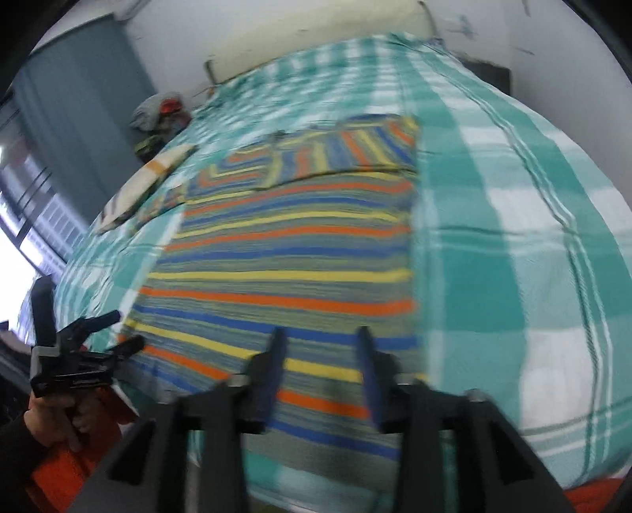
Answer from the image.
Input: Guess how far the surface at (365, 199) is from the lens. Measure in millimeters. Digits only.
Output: 265
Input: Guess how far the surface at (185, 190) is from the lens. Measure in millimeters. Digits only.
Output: 462
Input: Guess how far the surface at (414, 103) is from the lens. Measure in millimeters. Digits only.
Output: 417
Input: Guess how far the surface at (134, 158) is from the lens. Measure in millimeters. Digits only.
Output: 1488
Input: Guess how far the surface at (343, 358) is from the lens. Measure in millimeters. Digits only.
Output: 169
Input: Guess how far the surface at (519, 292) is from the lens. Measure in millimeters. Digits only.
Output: 148
